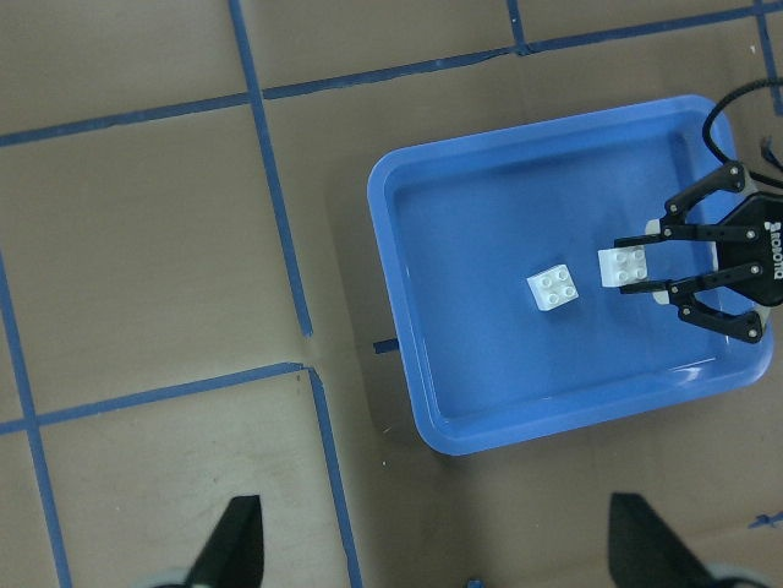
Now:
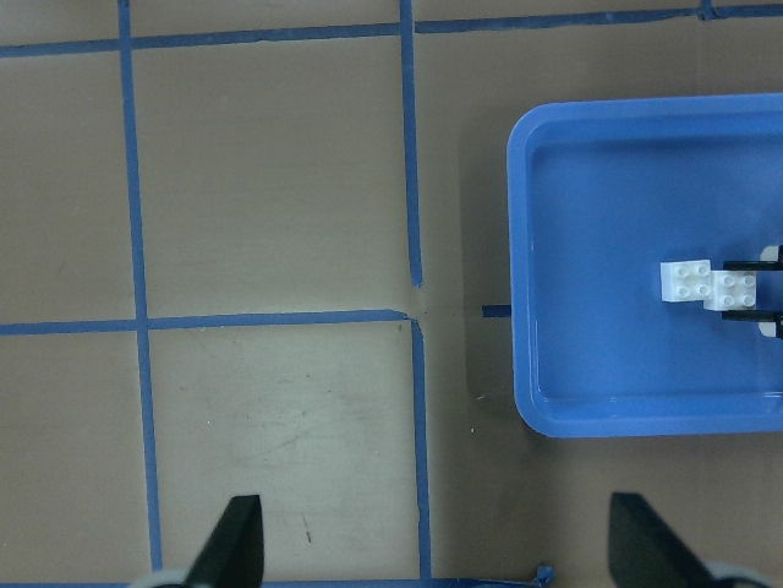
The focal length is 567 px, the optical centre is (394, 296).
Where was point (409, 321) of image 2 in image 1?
[306, 370]
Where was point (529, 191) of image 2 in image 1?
[396, 230]
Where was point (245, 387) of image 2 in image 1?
[151, 466]
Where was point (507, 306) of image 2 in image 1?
[394, 340]
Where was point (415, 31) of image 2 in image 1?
[263, 98]
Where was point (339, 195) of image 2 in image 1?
[216, 260]
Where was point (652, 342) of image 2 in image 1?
[532, 349]
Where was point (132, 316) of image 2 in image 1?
[20, 416]
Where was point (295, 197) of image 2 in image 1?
[173, 269]
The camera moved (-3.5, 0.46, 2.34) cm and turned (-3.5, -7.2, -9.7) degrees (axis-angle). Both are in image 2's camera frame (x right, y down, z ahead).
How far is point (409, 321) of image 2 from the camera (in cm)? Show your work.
Match in image 1: (306, 370)
Lens distortion: small
Corrected for the turn = (306, 370) rotated by (3.5, 7.2, 9.7) degrees = (370, 325)
Disparity in x = 370 − 409 = -39 px
Pixels from centre = 370 − 394 = -24 px
Depth = (focal length × move right − pixels from centre × move ahead) / disparity = (567 × (-3.5) − (-24) × 2.34) / (-39) = (-1984.5 − (-56.16)) / (-39) = -1928.34 / (-39) = 49.4 cm
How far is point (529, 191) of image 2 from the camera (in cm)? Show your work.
Match in image 1: (396, 230)
Lens distortion: small
Corrected for the turn = (396, 230) rotated by (3.5, 7.2, 9.7) degrees = (482, 201)
Disparity in x = 482 − 529 = -47 px
Pixels from centre = 482 − 394 = 88 px
Depth = (focal length × move right − pixels from centre × move ahead) / disparity = (567 × (-3.5) − 88 × 2.34) / (-47) = (-1984.5 − 205.92) / (-47) = -2190.42 / (-47) = 46.6 cm
